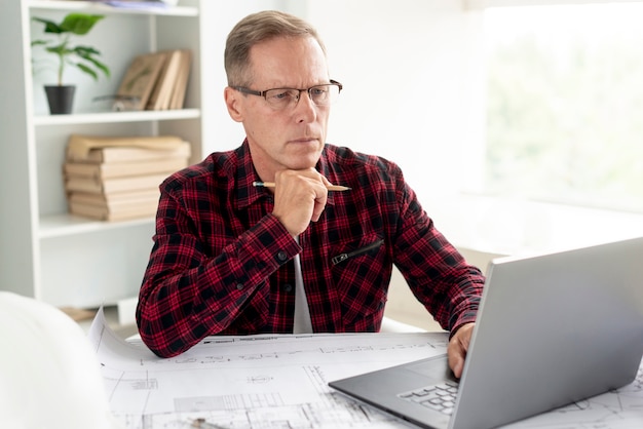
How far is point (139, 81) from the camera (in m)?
2.980
